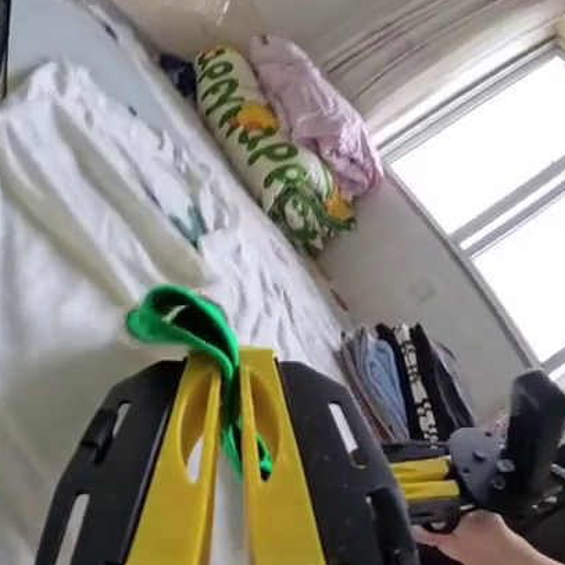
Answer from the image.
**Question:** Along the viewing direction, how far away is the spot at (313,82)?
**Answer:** 1.93 m.

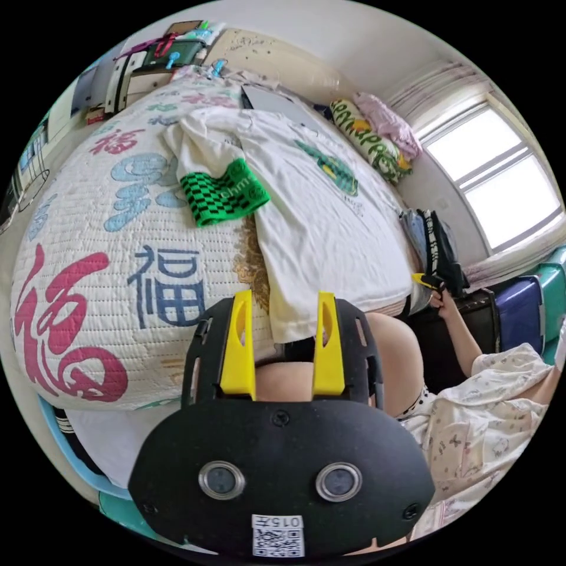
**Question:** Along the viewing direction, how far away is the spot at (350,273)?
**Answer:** 0.37 m.

